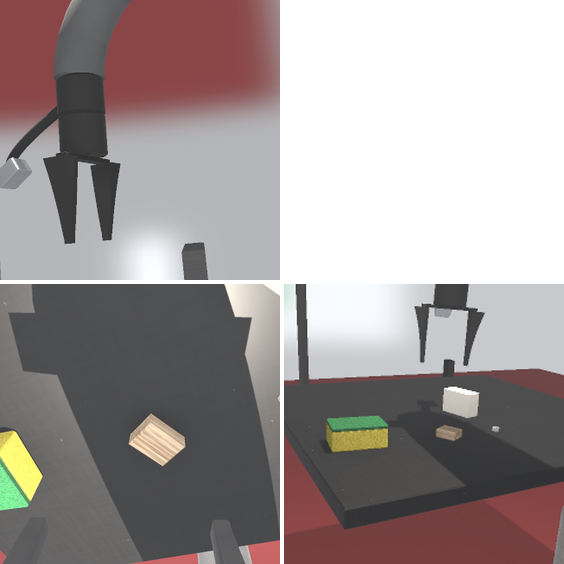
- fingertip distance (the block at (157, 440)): 0.121 meters
